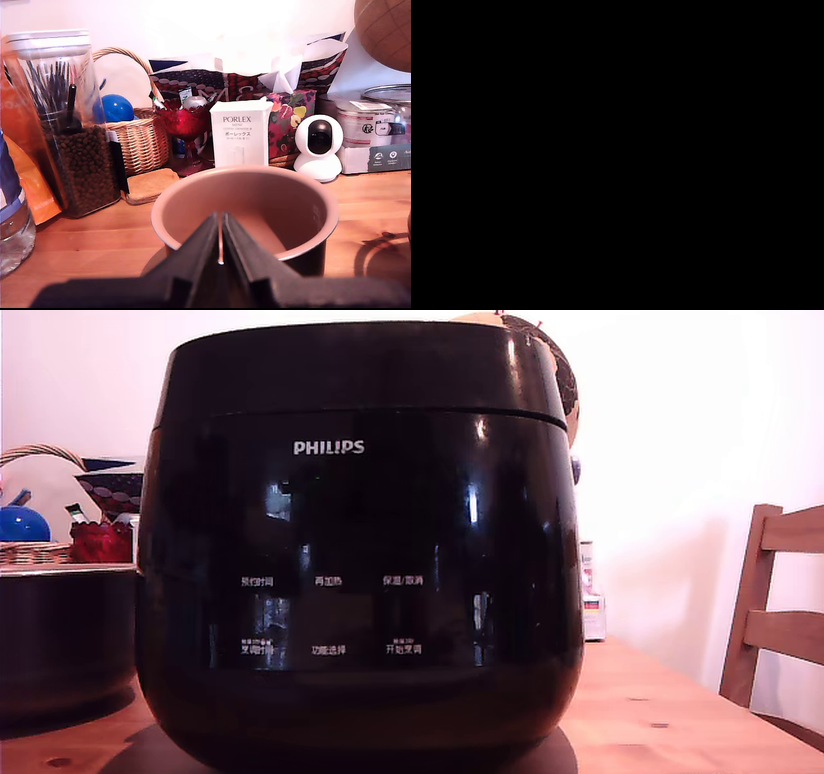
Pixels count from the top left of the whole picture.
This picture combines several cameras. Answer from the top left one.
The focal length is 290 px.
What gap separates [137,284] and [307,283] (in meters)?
0.033

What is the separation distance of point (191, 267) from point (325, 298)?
4.2cm

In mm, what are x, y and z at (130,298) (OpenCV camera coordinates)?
(-14, 27, 54)

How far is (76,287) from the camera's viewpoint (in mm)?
57

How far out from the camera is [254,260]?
0.286 feet

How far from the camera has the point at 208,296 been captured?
97 millimetres

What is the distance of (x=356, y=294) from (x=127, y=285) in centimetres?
4.3

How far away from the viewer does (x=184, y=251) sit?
94 mm

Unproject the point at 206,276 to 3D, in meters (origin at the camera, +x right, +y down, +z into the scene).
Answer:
(0.000, 0.040, 0.094)

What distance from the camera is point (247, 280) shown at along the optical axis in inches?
3.01

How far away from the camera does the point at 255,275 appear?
0.078 m

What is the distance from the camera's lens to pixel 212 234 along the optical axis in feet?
0.353

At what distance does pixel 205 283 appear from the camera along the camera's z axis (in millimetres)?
91
